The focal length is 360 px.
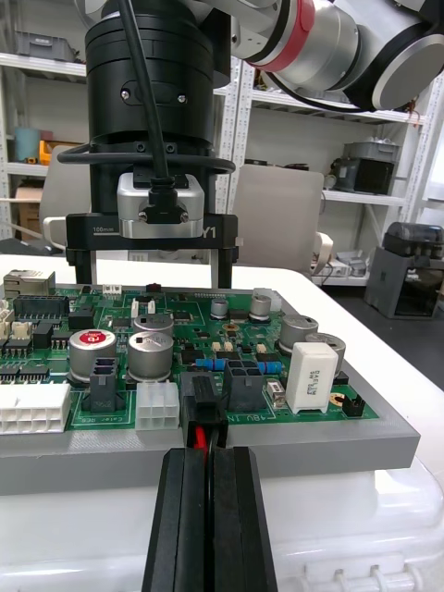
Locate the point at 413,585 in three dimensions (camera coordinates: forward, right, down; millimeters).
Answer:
(138, 74, 112)

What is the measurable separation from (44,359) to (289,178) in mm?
1880

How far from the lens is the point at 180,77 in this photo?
224 millimetres

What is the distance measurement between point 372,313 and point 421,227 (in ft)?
2.317

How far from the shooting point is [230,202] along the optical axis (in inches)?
96.43

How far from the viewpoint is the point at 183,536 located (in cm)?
7.9

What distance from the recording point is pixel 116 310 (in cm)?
21.6

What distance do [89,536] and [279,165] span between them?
3.179 m

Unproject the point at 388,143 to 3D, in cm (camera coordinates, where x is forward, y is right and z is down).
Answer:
(266.5, 125.9, -111.9)

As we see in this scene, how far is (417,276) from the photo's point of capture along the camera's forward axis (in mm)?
2611

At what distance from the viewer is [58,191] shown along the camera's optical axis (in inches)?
71.61

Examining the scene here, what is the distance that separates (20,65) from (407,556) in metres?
2.711

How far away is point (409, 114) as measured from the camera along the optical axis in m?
2.647

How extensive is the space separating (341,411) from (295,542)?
0.170 feet

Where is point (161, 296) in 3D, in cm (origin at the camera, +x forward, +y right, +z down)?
(24.4, -3.9, 0.1)

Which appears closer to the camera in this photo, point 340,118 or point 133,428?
point 133,428

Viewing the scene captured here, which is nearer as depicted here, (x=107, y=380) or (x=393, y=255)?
(x=107, y=380)

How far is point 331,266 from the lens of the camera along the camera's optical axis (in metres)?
2.843

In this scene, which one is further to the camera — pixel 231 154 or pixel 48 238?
pixel 231 154

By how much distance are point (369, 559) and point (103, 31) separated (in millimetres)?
305

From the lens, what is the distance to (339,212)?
326.6 cm

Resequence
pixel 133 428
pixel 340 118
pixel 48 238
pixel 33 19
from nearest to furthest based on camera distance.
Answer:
1. pixel 133 428
2. pixel 48 238
3. pixel 33 19
4. pixel 340 118

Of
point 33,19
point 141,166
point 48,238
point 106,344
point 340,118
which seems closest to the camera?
point 106,344
